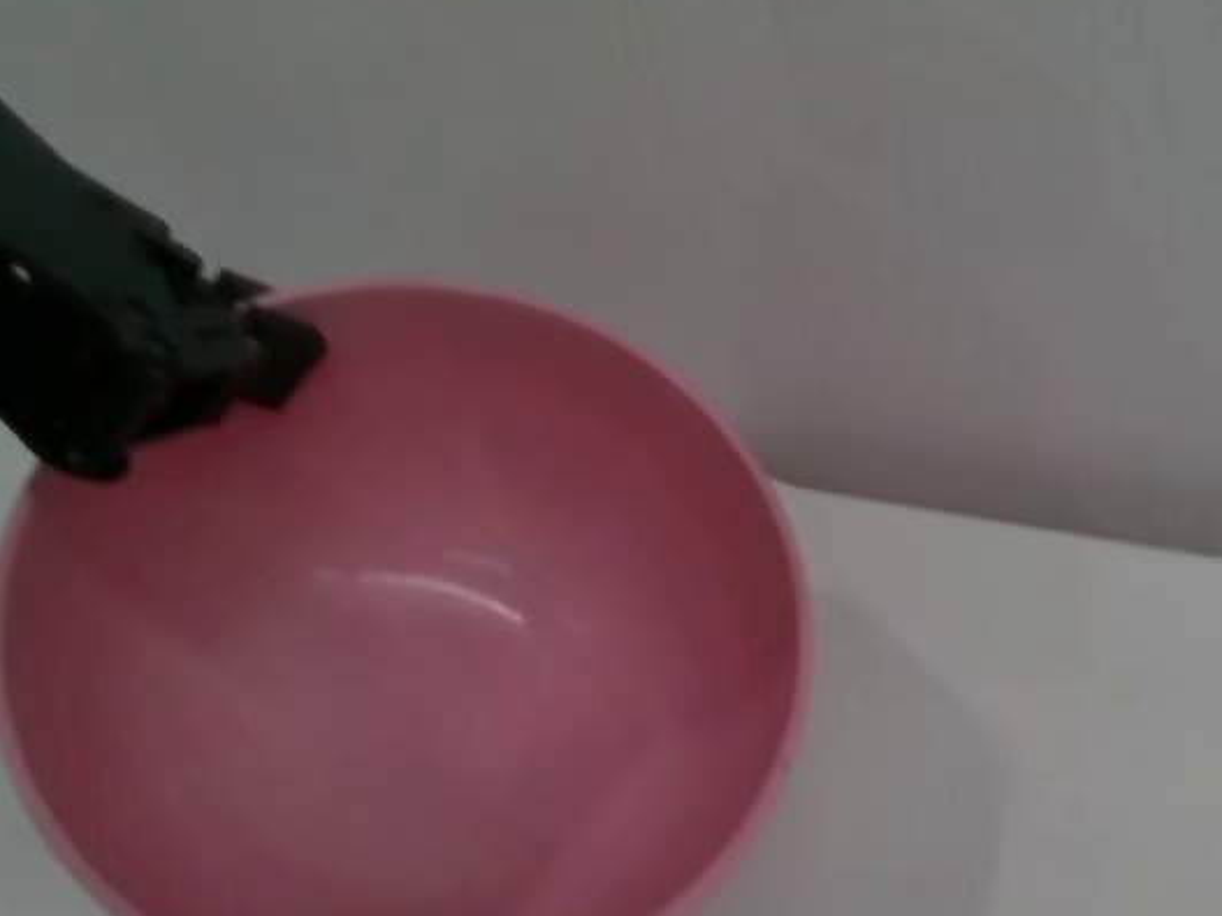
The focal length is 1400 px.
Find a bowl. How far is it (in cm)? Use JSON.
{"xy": [404, 669], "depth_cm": 35.3}
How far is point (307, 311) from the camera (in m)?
0.316
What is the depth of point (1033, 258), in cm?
42.0
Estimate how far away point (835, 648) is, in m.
0.440
